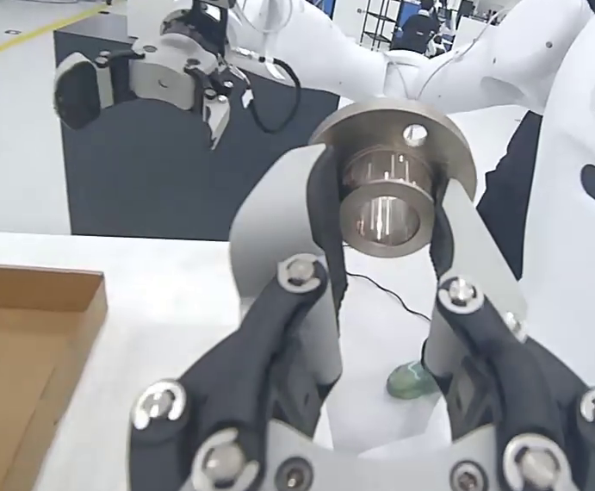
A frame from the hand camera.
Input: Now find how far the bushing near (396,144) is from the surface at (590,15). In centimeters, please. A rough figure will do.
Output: Best guess: 38 centimeters.
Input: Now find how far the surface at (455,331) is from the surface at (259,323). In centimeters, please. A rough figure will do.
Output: Best guess: 4 centimeters.
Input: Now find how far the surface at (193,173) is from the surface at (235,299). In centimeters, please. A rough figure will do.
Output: Best guess: 77 centimeters.
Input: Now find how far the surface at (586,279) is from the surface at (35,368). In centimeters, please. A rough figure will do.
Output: Best guess: 57 centimeters.
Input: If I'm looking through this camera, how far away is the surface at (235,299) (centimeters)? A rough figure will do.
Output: Maybe 66 centimeters.
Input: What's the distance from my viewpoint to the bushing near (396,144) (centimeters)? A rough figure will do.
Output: Roughly 12 centimeters from the viewpoint.
